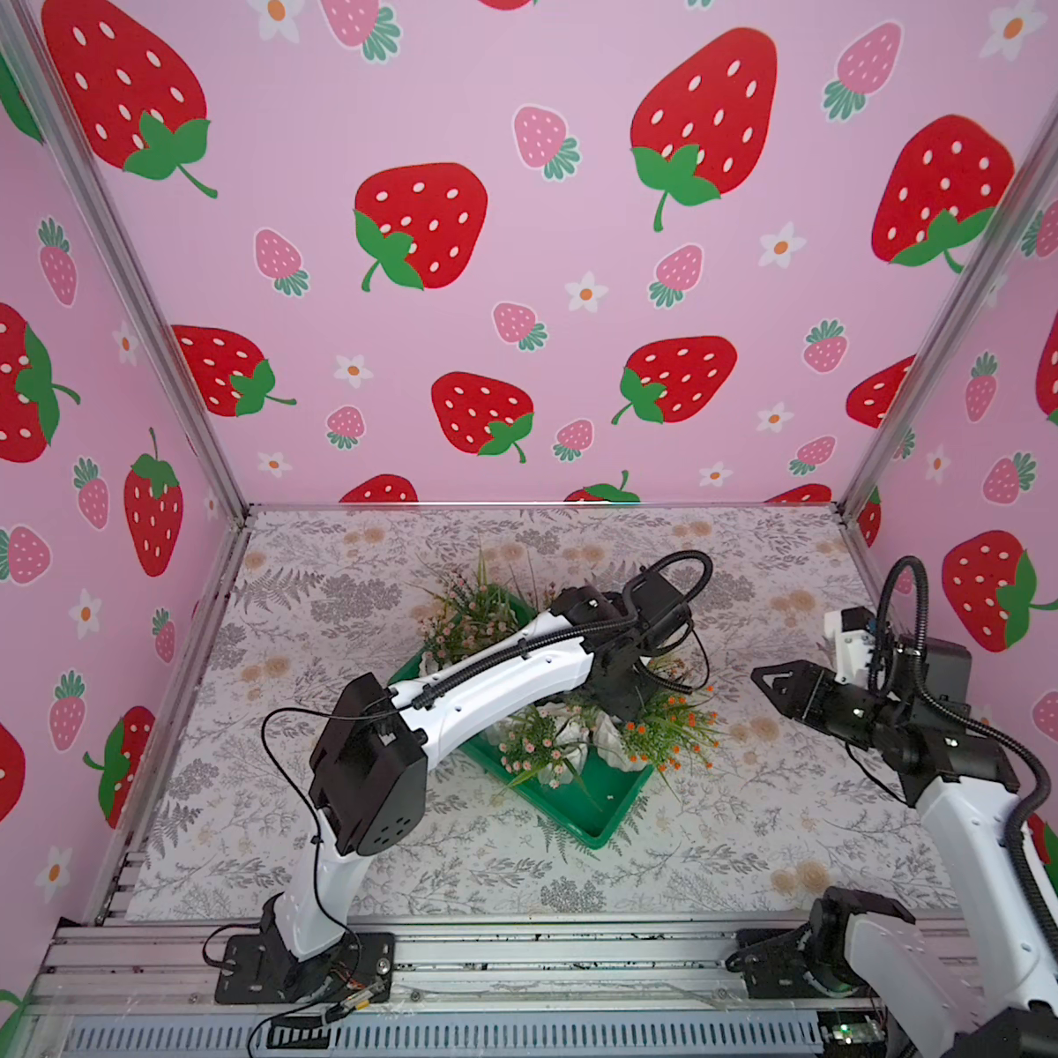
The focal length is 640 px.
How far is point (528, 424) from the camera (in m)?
1.14
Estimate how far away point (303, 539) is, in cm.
119.0
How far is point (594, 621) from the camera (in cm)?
59.5
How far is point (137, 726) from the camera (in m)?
0.95
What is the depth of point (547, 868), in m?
0.83
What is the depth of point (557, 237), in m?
0.90
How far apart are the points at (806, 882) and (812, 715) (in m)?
0.27
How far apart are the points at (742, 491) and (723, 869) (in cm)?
71.7
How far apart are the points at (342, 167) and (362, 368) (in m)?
0.30
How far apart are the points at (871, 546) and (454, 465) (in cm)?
80.8
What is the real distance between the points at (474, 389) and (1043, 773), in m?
0.88
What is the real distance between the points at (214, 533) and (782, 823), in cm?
108.4
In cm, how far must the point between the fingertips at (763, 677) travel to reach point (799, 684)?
8.7
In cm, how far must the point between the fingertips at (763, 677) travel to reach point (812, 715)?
10.7
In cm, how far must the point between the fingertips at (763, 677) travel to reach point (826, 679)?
10.8
